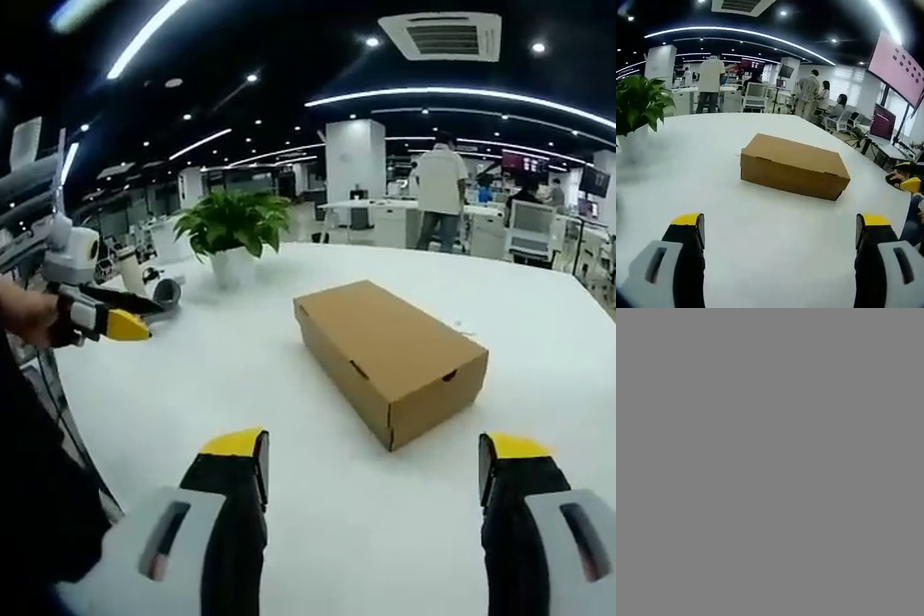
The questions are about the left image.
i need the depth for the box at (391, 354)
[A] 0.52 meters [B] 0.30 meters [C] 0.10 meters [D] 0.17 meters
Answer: B
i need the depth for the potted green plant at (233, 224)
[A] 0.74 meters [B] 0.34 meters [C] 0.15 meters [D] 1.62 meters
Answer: A
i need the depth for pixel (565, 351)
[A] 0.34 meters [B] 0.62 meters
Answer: A
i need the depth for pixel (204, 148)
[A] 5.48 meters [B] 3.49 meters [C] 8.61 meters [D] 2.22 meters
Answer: A
